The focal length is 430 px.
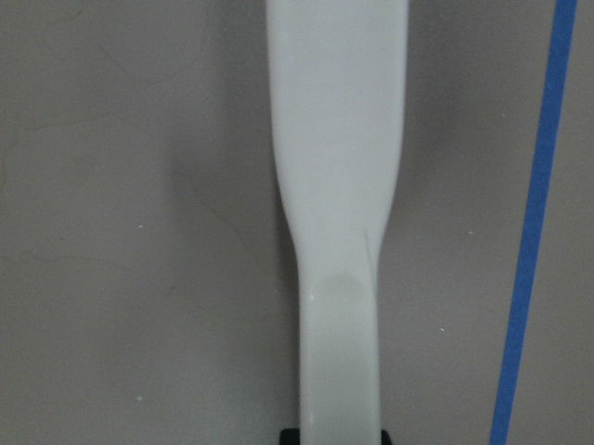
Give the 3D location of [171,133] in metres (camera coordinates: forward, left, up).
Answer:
(0.216, 0.064, 0.044)

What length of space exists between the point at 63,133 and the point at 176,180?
0.061m

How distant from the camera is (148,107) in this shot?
8.41 inches

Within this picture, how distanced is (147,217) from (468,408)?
0.210 metres

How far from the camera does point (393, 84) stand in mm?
152

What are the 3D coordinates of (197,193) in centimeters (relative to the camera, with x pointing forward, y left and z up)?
(22.3, 5.2, 1.4)

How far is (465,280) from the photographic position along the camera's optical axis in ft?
0.755

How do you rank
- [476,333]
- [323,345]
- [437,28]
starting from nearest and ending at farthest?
[323,345] → [437,28] → [476,333]

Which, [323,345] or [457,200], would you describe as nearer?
[323,345]

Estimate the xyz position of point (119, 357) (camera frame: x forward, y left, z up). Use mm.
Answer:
(244, 102, -78)

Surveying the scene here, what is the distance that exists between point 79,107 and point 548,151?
9.29 inches

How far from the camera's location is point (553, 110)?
210 mm

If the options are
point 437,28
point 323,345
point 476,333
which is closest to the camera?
point 323,345

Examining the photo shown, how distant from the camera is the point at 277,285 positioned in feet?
0.765

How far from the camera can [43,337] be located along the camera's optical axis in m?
0.243

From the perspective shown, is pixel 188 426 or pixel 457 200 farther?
pixel 188 426

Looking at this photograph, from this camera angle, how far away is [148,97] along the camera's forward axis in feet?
0.697

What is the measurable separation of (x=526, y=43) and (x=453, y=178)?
0.234 ft

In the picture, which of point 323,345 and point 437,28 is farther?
point 437,28

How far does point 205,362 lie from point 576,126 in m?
0.231

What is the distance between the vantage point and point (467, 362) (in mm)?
241

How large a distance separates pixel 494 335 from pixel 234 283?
0.479 feet

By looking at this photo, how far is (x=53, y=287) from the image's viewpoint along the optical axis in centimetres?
23.6
